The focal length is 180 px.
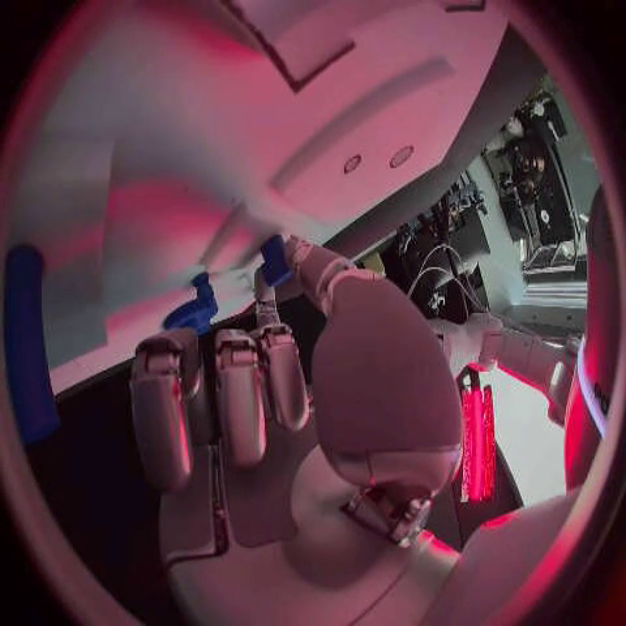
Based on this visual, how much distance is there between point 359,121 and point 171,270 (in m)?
0.12

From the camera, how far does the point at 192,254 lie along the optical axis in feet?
0.30

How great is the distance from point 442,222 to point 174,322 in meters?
0.78

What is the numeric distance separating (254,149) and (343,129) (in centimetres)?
4.2

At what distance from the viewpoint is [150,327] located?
0.424 ft

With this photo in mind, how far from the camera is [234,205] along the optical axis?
7.9 centimetres

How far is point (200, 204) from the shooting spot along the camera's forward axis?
0.07 metres

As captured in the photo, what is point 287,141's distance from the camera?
0.06 m

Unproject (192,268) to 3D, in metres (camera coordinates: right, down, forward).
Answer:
(-0.080, -0.025, 0.104)

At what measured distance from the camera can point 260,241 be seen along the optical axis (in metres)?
0.13

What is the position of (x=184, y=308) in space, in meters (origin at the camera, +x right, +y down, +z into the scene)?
(-0.117, -0.003, 0.143)

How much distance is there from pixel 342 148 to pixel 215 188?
0.06 meters

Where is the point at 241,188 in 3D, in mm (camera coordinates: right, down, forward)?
(-32, -48, 73)

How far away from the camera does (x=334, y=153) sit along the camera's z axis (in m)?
0.07

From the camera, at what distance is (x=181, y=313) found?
14.1 cm

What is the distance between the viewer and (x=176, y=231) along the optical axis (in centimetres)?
6.8

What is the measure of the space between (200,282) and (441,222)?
29.44 inches

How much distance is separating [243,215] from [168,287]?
0.230 feet
